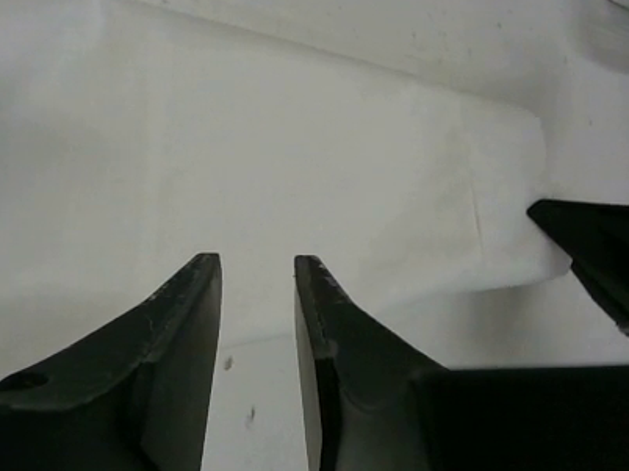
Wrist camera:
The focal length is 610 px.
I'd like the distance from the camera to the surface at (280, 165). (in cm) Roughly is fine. 26
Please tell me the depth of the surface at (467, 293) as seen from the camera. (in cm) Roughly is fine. 38
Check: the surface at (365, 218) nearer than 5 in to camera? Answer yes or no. No.
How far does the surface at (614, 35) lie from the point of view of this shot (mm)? 548
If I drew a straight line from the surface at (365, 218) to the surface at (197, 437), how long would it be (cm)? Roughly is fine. 18
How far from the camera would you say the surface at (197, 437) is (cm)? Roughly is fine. 12
